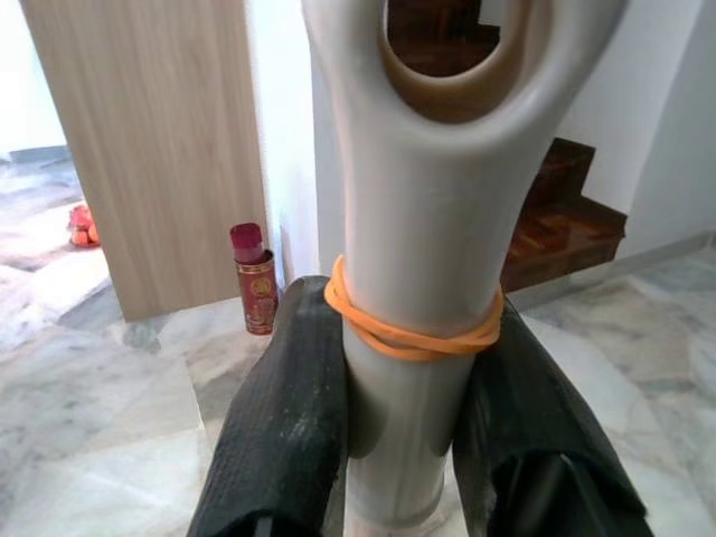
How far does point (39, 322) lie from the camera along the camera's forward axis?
1319mm

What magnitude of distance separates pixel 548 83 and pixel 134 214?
4.168 feet

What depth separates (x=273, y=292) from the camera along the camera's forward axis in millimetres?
1225

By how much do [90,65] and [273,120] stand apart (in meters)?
0.406

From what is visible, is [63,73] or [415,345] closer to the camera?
[415,345]

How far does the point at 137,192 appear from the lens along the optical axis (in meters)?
1.155

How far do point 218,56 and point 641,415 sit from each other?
1.284 meters

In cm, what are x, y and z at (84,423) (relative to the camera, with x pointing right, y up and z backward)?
(-61.1, -34.8, -100.0)

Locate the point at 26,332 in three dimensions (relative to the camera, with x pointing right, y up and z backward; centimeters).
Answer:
(-94.5, -18.8, -127.8)

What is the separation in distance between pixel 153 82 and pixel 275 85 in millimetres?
314

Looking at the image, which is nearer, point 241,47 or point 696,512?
point 696,512

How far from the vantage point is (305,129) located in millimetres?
865

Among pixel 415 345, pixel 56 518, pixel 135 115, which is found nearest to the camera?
pixel 415 345

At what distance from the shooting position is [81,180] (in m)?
1.087

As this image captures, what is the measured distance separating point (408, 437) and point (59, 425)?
1189 millimetres

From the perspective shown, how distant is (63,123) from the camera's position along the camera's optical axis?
3.333 ft

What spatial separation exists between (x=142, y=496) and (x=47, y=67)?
897 mm

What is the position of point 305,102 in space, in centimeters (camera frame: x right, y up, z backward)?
(-10.2, 30.2, -83.6)

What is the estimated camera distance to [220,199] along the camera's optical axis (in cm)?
125.7

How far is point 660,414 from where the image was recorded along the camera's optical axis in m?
1.027

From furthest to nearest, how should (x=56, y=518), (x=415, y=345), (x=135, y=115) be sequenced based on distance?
(x=135, y=115)
(x=56, y=518)
(x=415, y=345)

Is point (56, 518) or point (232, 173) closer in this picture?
point (56, 518)

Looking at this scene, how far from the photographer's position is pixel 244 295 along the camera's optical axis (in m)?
1.213
